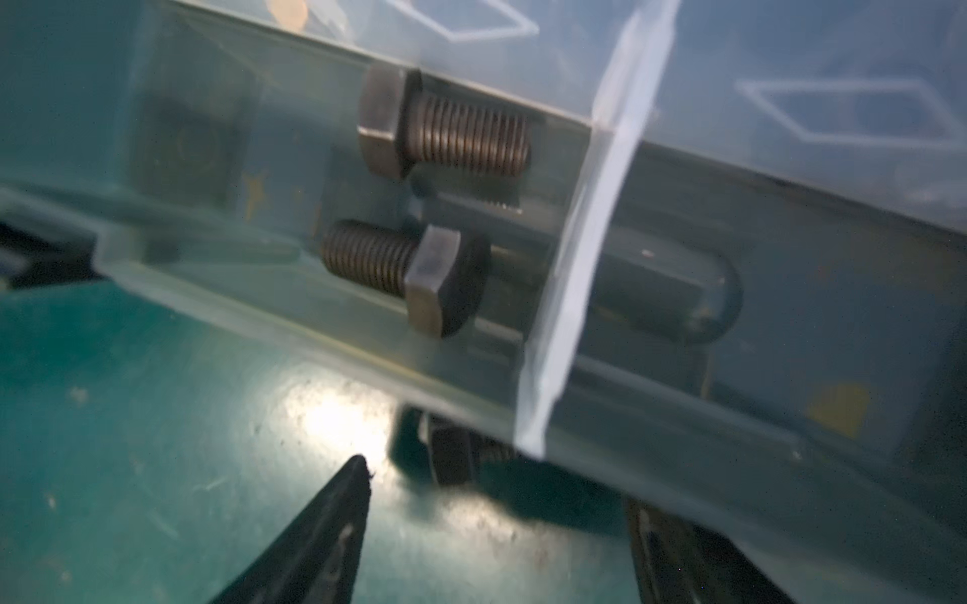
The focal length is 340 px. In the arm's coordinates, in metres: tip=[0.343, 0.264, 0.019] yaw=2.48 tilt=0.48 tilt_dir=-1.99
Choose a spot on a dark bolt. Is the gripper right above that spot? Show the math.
Dark bolt: at (454, 456)
Going straight down, the gripper lands at: (500, 476)
Offset right in the picture ≈ -0.009 m
Offset up in the picture ≈ 0.016 m
Picture right, in the arm's axes = (cos(yaw), sin(yaw)) = (cos(2.48), sin(2.48)) = (-0.789, 0.614)
Picture up, in the arm's axes = (-sin(yaw), cos(yaw)) = (-0.614, -0.789)
Move = offset right * picture right + offset up * picture up = -0.009 * (-0.789, 0.614) + 0.016 * (-0.614, -0.789) = (-0.003, -0.018) m
New position = tip + move = (0.343, 0.264) + (-0.003, -0.018) = (0.340, 0.246) m
Length of the move = sqrt((-0.003)^2 + (-0.018)^2) = 0.018 m
Lined up (within 0.02 m)? 0.018 < 0.02, so yes
